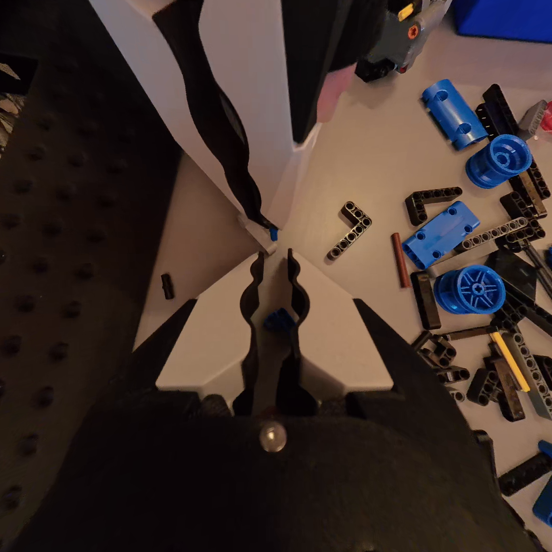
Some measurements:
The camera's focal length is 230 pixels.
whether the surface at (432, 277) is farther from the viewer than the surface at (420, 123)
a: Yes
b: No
b
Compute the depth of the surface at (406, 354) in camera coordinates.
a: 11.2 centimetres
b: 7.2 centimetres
b
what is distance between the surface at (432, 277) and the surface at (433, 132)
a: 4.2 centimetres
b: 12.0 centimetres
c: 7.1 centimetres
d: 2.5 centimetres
b
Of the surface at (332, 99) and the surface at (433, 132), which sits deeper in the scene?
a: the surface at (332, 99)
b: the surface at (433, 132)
b
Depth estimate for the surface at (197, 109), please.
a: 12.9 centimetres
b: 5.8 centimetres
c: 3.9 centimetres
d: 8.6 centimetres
d
